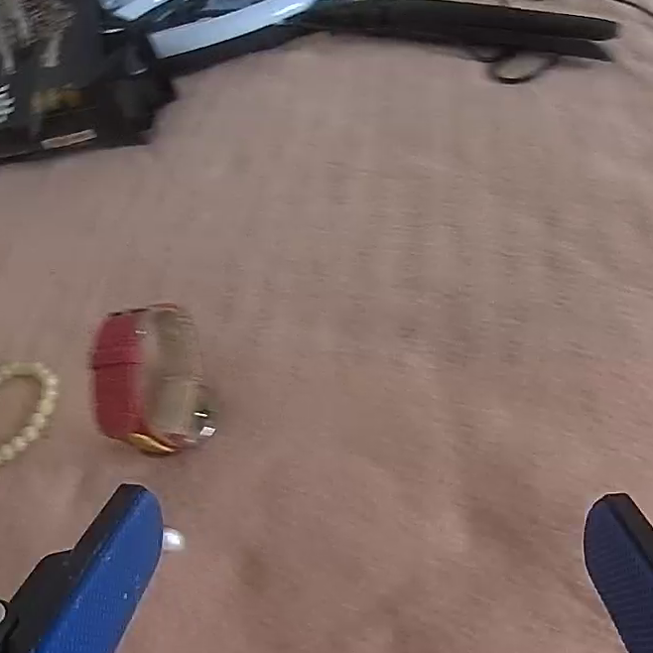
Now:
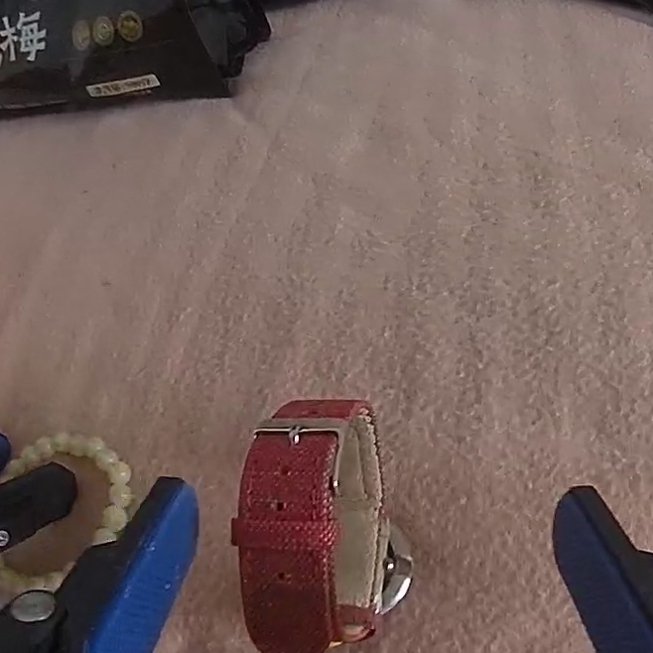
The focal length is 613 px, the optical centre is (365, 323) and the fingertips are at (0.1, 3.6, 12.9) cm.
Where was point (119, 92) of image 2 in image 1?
[66, 144]
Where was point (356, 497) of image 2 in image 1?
[179, 372]
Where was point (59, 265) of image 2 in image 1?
[21, 264]
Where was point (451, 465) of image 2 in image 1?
[245, 355]
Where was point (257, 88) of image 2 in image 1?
[162, 136]
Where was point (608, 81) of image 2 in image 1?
[408, 105]
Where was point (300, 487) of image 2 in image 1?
[119, 346]
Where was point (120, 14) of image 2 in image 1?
[63, 86]
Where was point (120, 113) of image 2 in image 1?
[67, 159]
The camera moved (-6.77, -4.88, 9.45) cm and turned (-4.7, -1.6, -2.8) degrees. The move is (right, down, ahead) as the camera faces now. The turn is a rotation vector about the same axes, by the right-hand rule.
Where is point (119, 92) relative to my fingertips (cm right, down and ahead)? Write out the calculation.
Match in image 1: (66, 144)
Lens distortion: too large to triangulate
Depth by eye ≈ 29.2 cm
Right of the camera ≈ -13.2 cm
Down from the camera ≈ -12.4 cm
From the fingertips = (right, down, depth) − fingertips = (-13.2, -12.4, 29.2) − (0.1, 3.6, 12.9) = (-13.3, -16.0, 16.3) cm
Between the fingers? no
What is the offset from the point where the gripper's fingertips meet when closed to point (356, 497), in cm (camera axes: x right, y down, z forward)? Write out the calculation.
Match in image 1: (179, 372)
Lens distortion: small
Corrected for the turn = (179, 372) rotated by (4.7, 1.6, 2.8) degrees = (197, 313)
Disparity in y = 313 − 497 = -184 px
Pixels from centre = 313 − 323 = -10 px
Depth = (focal length × move down − pixels from centre × move ahead) ÷ disparity = (613 × (-4.88) − (-10) × 9.45) ÷ (-184) = (-2991.44 − (-94.5)) ÷ (-184) = -2896.94 ÷ (-184) = 15.7 cm
Right of the camera = (x − centre x) × depth ÷ focal length = (356 − 365) × 15.7 ÷ 613 = -0.2 cm
Down from the camera = (y − centre y) × depth ÷ focal length = (497 − 323) × 15.7 ÷ 613 = 4.5 cm
From the fingertips = (right, down, depth) − fingertips = (-0.2, 4.5, 15.7) − (0.1, 3.6, 12.9) = (-0.3, 0.9, 2.8) cm
Between the fingers? no
